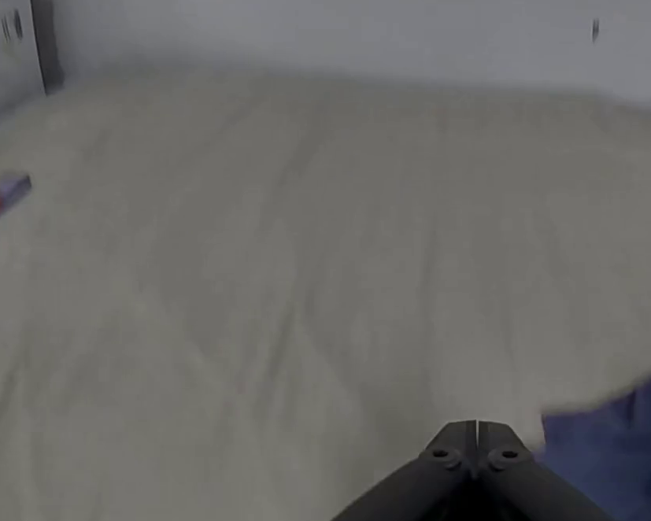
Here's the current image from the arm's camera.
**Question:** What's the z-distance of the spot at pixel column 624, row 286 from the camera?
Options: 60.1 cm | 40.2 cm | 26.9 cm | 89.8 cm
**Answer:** 40.2 cm

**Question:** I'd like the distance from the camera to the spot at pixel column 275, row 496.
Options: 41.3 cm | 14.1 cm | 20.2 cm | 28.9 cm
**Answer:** 28.9 cm

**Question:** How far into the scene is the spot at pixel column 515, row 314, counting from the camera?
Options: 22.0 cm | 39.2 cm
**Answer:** 39.2 cm

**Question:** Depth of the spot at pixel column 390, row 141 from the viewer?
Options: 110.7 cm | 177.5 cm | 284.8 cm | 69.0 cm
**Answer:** 69.0 cm

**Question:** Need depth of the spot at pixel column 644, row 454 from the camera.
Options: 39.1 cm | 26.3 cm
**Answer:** 26.3 cm

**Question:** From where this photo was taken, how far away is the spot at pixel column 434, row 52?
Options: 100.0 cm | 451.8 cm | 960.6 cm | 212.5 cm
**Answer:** 100.0 cm

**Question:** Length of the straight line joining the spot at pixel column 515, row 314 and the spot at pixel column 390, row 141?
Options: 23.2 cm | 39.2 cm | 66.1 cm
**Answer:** 39.2 cm

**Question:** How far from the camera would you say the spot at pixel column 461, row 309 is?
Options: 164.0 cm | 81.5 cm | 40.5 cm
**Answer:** 40.5 cm

